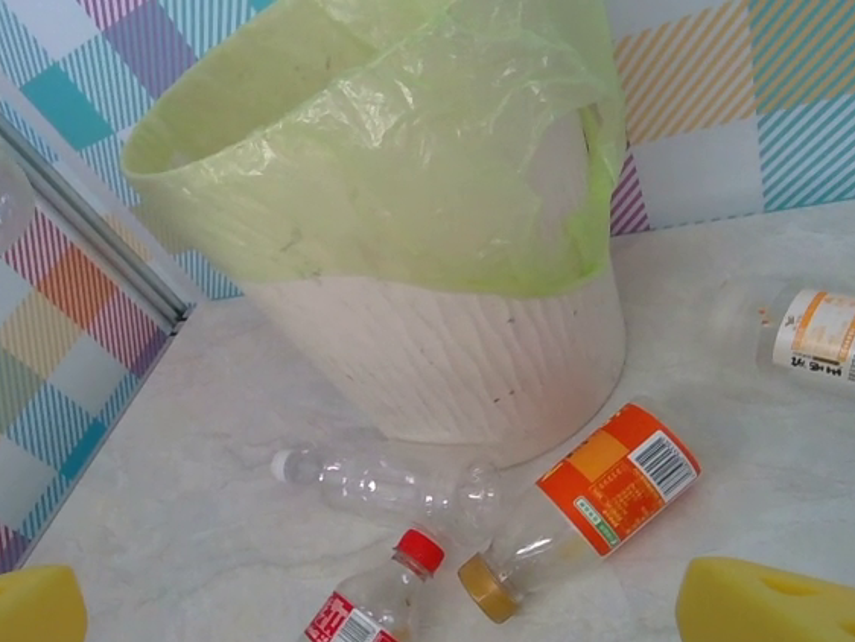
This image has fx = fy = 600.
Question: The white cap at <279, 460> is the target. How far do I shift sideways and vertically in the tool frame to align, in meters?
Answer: You'd move 0.080 meters left and 0.227 meters down.

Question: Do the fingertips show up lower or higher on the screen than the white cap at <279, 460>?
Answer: The fingertips are lower in the camera image.

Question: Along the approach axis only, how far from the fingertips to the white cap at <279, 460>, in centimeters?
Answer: Something like 35.9 centimeters.

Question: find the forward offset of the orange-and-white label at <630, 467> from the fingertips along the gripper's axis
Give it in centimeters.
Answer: Approx. 20.6 centimeters.

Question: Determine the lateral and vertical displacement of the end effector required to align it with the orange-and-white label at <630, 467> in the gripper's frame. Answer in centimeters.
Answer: Shift 14.4 centimeters right and 12.5 centimeters down.

